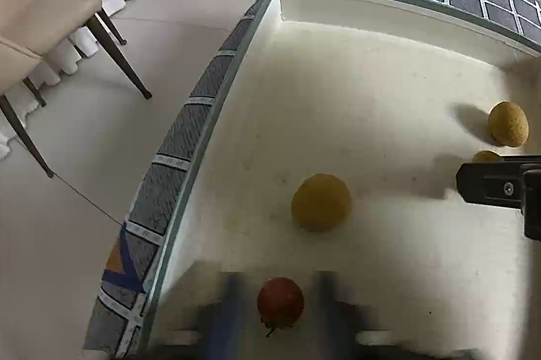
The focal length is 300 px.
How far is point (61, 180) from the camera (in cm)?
84.5
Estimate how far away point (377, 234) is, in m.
0.13
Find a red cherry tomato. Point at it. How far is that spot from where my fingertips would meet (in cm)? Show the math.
Where the fingertips would meet: at (278, 280), depth ~ 13.1 cm
Red cherry tomato: at (280, 301), depth ~ 11.3 cm
Ahead = object depth - fingertip depth = 11.3 - 13.1 = -1.8 cm
Right of the fingertips ~ 0.1 cm
Down from the fingertips ~ 0.4 cm
Straight-line distance = sqrt(ahead**2 + right**2 + down**2) = sqrt((-1.8)**2 + 0.1**2 + 0.4**2) = 1.8 cm
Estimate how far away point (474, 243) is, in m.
0.13
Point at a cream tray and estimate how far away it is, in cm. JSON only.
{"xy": [375, 9], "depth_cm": 16.5}
